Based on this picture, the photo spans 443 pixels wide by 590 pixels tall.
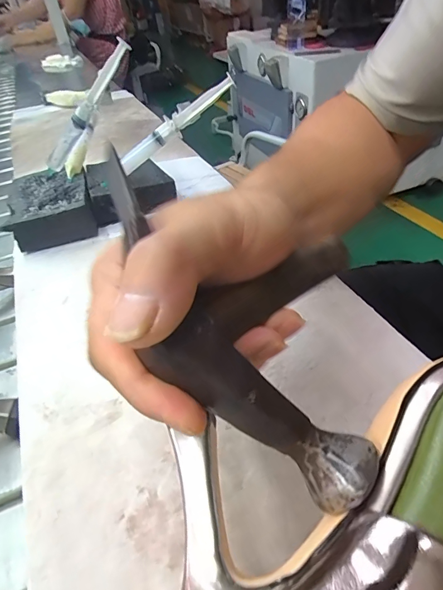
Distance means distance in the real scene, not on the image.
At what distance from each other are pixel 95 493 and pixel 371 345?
7.53 inches

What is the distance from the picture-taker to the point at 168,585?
16.9 cm

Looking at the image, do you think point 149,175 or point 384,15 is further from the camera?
point 384,15

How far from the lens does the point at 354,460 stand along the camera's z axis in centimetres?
13.2

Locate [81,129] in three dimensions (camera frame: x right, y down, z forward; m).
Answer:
(-0.150, -0.178, 0.418)

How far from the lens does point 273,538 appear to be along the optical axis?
18.1cm

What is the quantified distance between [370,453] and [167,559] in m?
0.109

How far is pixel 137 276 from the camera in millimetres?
122

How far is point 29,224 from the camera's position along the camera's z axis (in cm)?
36.6

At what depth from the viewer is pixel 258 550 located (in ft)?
0.581

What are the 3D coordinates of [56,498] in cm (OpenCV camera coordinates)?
(-8.6, 10.6, 20.1)

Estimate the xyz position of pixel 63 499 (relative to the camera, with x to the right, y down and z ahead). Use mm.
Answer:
(-82, 106, 200)

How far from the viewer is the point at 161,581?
170 mm

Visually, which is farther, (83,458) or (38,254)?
(38,254)

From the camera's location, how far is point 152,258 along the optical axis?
0.396ft

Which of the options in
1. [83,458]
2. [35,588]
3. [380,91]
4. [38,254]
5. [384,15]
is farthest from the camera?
[384,15]

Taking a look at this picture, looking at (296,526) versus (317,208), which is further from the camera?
(317,208)

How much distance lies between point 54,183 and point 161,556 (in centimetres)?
38.5

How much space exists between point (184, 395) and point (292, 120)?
1.534 m

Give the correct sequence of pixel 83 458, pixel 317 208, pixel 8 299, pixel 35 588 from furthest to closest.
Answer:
1. pixel 8 299
2. pixel 317 208
3. pixel 83 458
4. pixel 35 588

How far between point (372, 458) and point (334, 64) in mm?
1529

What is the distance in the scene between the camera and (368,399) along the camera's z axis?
233mm
